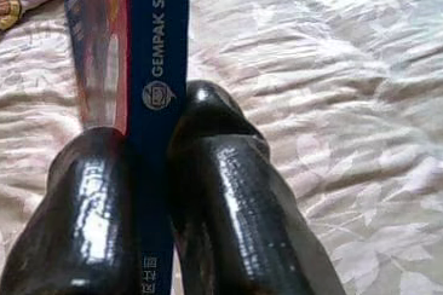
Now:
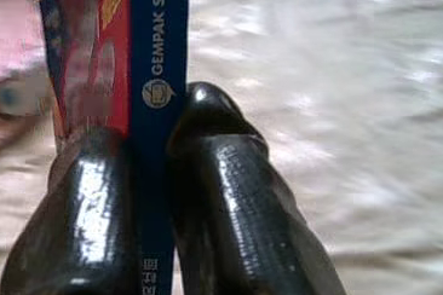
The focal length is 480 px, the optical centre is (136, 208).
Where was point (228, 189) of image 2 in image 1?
moved
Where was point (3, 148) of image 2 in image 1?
[32, 10]
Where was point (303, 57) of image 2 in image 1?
out of view
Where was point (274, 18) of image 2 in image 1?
out of view
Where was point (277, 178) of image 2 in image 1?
on the gripper
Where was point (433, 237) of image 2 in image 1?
out of view
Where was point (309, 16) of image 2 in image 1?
out of view
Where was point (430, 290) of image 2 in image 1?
out of view
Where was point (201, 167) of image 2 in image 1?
on the gripper
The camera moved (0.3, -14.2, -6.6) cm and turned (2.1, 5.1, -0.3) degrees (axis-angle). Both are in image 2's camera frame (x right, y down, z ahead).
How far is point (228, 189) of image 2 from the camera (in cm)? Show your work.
In image 1: it moved, so can't triangulate
Depth by eye ≈ 6.6 cm
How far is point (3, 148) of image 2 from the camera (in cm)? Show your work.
In image 1: (32, 10)
Lens distortion: small
Corrected for the turn = (32, 10) rotated by (-2.1, -5.1, 0.3) degrees = (-11, 25)
Shift in y = 25 - 148 = -123 px
Pixels from centre = 25 - 208 = -183 px
Depth = (focal length × move down - pixels from centre × move ahead) / shift = (480 × (-14.2) - (-183) × (-6.6)) / (-123) = (-6816 - 1207.8) / (-123) = -8023.8 / (-123) = 65.2 cm
